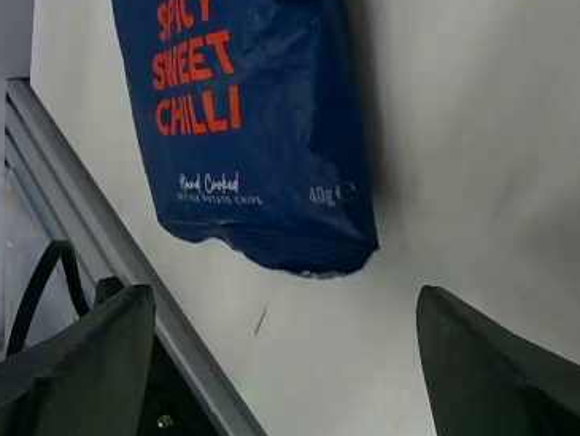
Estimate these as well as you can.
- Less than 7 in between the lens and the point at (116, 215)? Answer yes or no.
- No.
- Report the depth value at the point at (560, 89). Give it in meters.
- 0.136 m.
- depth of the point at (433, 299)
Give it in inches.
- 5.3 in.
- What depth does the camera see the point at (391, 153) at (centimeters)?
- 17.7 cm.
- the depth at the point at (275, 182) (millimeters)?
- 184 mm.
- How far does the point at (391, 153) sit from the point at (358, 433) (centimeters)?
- 9.5 cm.
